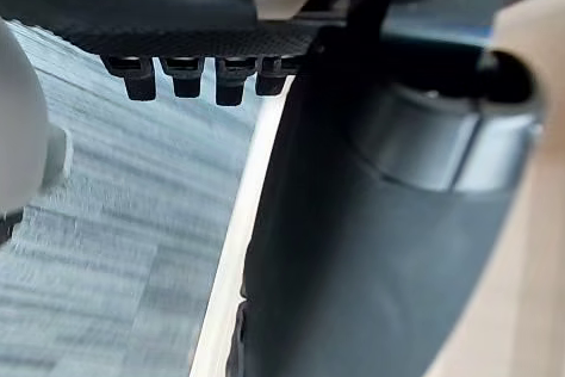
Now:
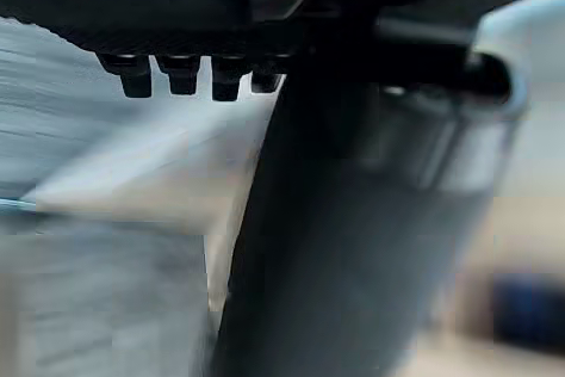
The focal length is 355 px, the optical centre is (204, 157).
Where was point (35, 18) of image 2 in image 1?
on the gripper
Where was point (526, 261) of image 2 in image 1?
out of view
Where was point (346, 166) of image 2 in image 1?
on the gripper
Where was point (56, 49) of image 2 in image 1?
hidden
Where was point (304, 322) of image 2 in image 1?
on the gripper
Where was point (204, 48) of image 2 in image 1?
on the gripper
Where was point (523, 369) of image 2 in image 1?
out of view
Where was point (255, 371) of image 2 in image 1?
on the gripper
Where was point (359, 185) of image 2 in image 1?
on the gripper
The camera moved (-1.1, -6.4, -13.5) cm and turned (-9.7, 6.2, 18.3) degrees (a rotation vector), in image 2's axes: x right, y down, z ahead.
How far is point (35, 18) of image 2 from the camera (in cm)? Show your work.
In image 1: it moves with the camera, so can't triangulate
Depth ~ 5.8 cm
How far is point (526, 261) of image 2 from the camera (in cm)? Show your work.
In image 1: out of view, so can't triangulate
Depth ~ 45.8 cm
